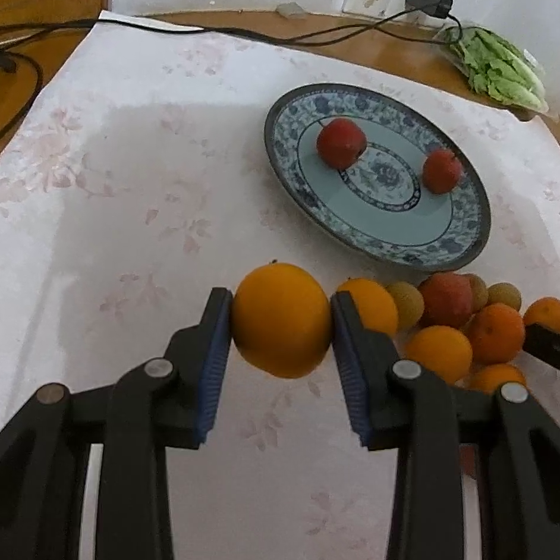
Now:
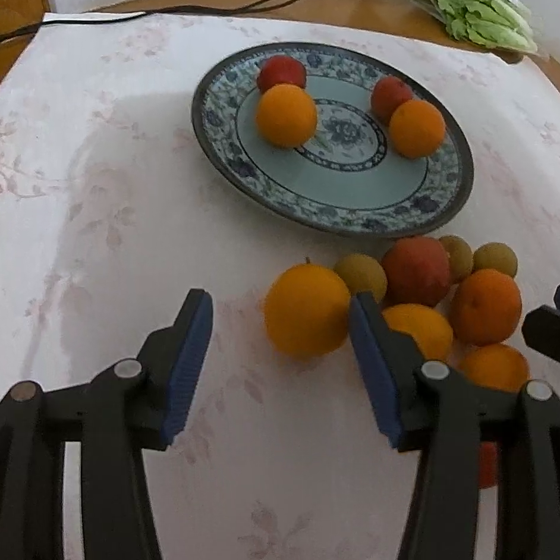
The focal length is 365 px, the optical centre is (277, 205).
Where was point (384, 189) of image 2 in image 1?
[418, 230]
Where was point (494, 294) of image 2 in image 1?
[503, 323]
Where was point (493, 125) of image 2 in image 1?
[505, 179]
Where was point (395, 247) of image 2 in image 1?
[430, 279]
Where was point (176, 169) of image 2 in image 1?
[245, 189]
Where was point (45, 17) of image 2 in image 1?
[101, 14]
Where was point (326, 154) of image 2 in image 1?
[373, 193]
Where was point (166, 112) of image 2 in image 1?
[232, 133]
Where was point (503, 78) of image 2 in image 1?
[516, 135]
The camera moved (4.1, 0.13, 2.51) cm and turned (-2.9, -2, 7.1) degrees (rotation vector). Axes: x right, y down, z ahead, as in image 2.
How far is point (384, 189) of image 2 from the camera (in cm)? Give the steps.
Same point in image 1: (418, 230)
Lens distortion: too large to triangulate
Estimated depth ≈ 19.7 cm
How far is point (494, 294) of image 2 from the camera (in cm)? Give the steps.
Same point in image 1: (503, 323)
Lens distortion: too large to triangulate
Estimated depth ≈ 13.4 cm
